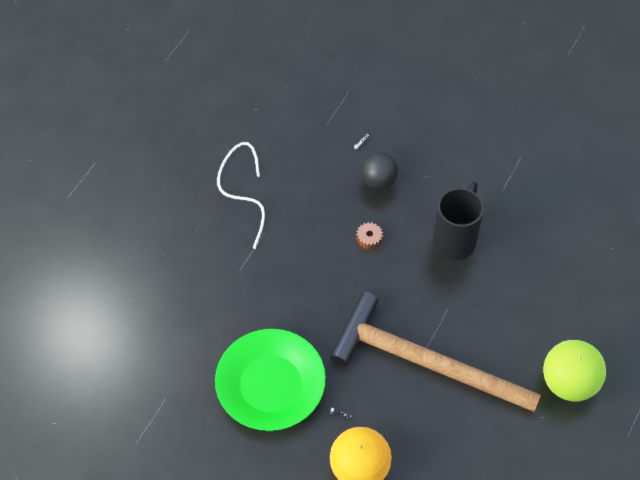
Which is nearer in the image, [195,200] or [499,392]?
[499,392]

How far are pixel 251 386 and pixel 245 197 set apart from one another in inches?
12.38

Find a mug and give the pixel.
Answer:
(461, 213)

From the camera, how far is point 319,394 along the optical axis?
1561 mm

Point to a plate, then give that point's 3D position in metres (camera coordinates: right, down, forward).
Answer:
[270,379], at (-0.069, 0.195, 1.591)

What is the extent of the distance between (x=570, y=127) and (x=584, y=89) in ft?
0.271

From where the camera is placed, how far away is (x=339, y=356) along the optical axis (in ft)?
5.196

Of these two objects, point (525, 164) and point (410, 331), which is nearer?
point (410, 331)

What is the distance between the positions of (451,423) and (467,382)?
6.1 centimetres

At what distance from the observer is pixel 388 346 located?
5.239 ft

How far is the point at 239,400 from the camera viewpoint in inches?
61.85

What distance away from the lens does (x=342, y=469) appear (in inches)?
57.72

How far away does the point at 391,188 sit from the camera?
1.758 m

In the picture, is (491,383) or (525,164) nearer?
(491,383)

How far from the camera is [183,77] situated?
1.873 metres

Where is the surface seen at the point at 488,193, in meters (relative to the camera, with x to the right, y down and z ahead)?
(0.259, -0.071, 1.751)

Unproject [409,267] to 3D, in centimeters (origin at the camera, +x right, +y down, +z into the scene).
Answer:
(13.2, 4.1, 168.6)

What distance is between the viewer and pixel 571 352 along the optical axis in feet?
5.020

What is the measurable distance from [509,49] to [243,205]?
1.738 ft
